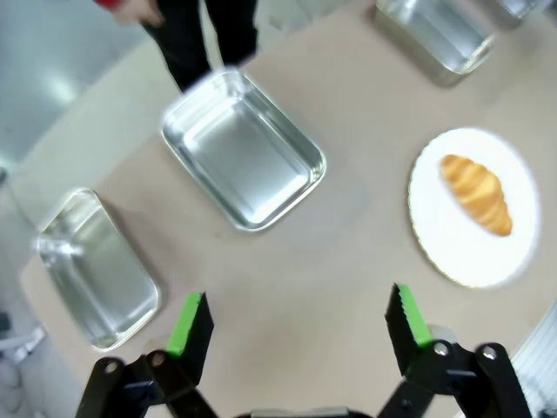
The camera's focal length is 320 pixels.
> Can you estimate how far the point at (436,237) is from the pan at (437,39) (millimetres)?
326
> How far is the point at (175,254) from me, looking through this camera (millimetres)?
382
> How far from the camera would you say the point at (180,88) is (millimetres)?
1022
